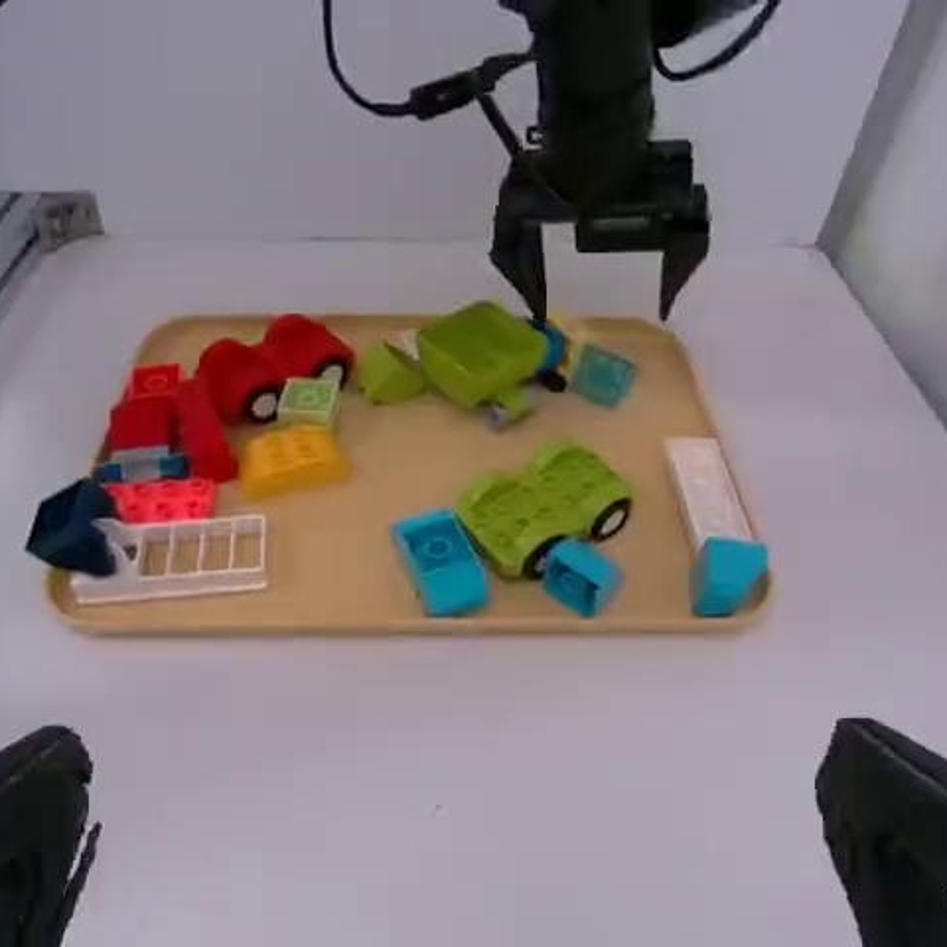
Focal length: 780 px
How far is the block located at (581, 577) laterally from where the fingertips are?
right 6.1 cm
How far does the block located at (581, 577) lie from the point of view of this shot?
38.8 cm
